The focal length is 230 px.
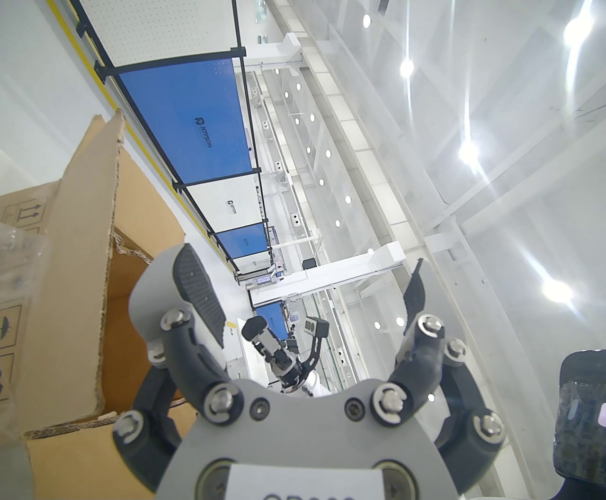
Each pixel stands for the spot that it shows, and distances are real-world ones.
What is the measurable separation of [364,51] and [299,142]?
14.963 ft

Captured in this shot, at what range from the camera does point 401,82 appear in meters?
8.129

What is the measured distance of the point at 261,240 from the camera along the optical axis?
5.162m

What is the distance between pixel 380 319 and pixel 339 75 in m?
11.292

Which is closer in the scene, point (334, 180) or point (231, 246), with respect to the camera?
point (231, 246)

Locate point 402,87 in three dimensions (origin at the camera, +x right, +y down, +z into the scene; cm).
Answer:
(348.2, -608.4, 816.6)

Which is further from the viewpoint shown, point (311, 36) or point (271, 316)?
point (311, 36)

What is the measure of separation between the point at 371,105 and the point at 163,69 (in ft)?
31.967

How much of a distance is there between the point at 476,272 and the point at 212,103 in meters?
9.400

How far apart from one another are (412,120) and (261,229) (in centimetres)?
753.8

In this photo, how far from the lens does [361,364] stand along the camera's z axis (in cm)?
948.2

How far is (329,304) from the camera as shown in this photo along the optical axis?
9783 millimetres

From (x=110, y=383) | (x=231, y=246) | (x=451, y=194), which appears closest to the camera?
(x=110, y=383)

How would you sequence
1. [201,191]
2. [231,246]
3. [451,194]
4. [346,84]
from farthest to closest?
[346,84], [451,194], [231,246], [201,191]

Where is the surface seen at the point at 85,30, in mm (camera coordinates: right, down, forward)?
(-1612, -1581, 1398)

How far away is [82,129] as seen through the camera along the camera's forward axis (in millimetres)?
1370

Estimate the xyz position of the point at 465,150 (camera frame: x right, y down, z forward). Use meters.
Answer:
(4.997, -3.197, 7.007)

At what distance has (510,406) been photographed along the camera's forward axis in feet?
24.284

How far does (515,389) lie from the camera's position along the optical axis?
729.5cm

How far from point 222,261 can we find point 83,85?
12.830 feet

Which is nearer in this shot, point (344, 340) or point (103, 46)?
point (103, 46)

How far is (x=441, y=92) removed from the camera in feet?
23.225

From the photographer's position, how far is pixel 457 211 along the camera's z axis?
8.136 m
